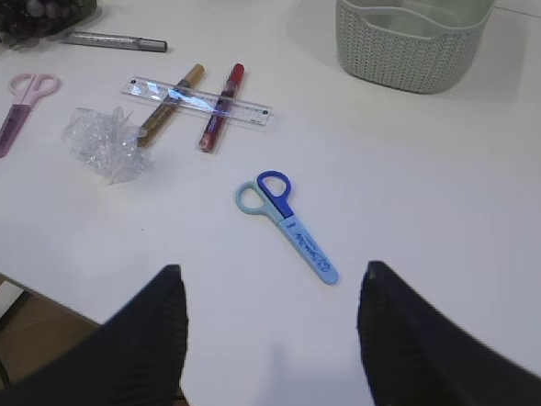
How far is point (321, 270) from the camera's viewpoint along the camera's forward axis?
36.3 cm

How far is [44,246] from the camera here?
1.267 ft

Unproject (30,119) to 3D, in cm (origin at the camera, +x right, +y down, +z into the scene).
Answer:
(-25.2, -8.8, 47.6)

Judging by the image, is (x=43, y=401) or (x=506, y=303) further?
(x=506, y=303)

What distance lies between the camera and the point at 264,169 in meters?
0.432

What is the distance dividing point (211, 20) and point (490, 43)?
1.143 ft

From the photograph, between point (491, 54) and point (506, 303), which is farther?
point (491, 54)

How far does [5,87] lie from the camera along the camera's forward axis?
504 mm

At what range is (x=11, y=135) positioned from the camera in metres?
0.456

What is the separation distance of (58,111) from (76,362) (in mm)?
466

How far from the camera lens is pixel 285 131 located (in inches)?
18.14

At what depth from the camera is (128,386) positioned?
76mm

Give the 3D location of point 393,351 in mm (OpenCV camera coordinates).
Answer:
(25, 30, 94)

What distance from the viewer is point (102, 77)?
51.4 cm

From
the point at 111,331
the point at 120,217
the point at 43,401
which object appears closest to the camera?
the point at 43,401

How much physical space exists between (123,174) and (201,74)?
0.526ft

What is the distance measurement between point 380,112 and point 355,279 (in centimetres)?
19.9

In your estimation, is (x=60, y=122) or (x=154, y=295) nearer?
(x=154, y=295)

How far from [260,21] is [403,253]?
36.2 centimetres

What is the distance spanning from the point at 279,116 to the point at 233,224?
0.142 m

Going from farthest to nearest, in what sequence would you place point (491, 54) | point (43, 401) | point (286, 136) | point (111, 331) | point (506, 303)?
point (491, 54) > point (286, 136) > point (506, 303) > point (111, 331) > point (43, 401)

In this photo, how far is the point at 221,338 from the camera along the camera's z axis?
0.339m

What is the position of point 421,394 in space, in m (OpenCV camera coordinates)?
(0.026, 0.033, 0.079)
